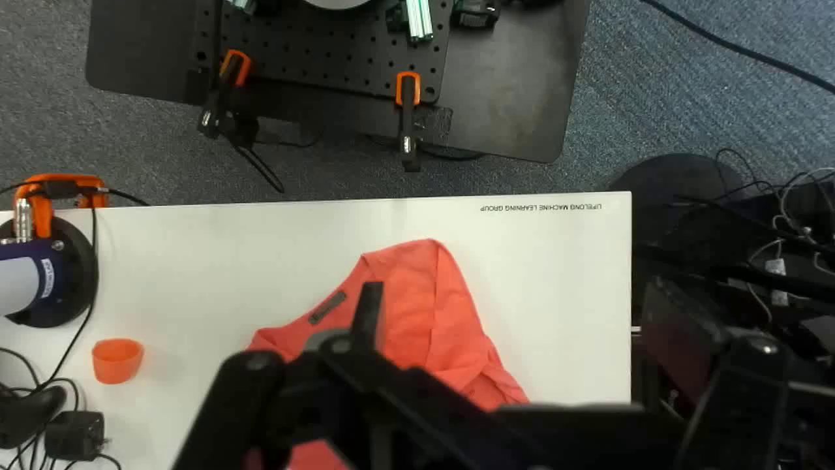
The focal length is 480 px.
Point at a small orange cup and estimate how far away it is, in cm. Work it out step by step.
Position in the image: (117, 353)
Endpoints: (117, 338), (117, 383)
Size in pixels = 383 − 338 = 45 px
Real size ≈ 6.3 cm
Depth = focal length × real size ÷ size in pixels = 480 × 6.3 ÷ 45 = 67.2 cm
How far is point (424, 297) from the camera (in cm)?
64.0
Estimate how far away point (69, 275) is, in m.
0.658
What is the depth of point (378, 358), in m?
0.111
